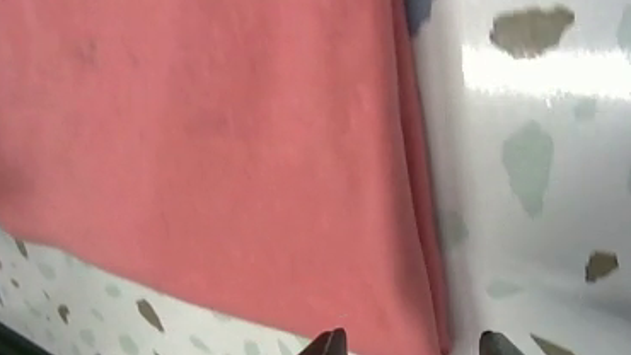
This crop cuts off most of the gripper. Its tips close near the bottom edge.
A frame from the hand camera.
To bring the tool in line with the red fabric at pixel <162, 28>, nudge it left.
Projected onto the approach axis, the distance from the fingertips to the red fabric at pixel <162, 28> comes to 8.7 centimetres.
